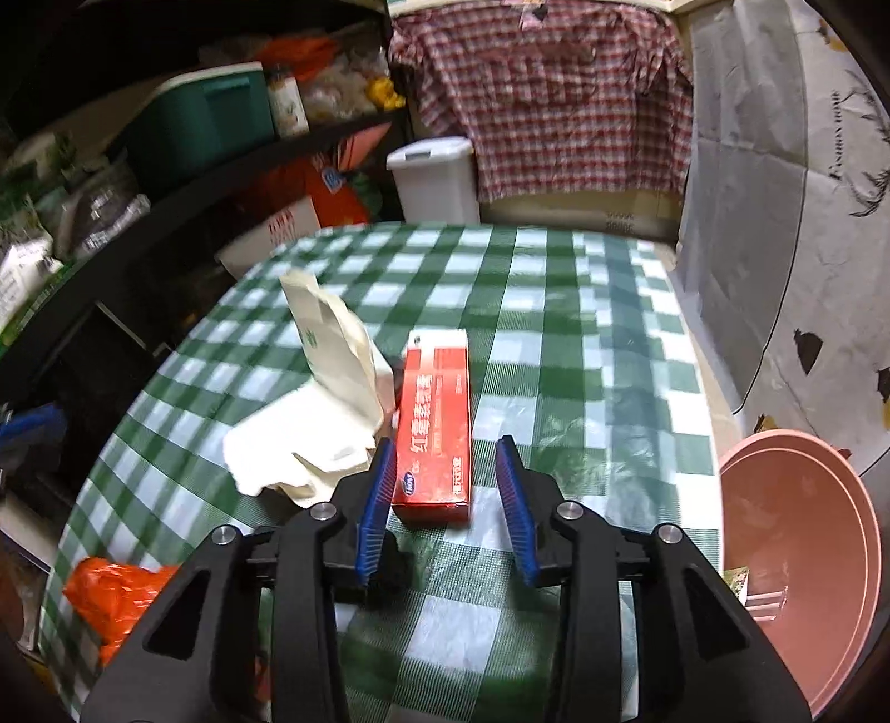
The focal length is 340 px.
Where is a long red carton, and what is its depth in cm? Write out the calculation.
Pixel: (434, 410)
Endpoints: (399, 425), (469, 427)
Size in pixels = √((469 − 399)² + (427 − 425)²) = 70 px
True size ≈ 3.2 cm
Distance from the camera = focal length × true size / size in pixels = 340 × 3.2 / 70 = 15.5 cm
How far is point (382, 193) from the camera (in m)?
0.932
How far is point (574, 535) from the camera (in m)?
0.068
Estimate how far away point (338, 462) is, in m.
0.157
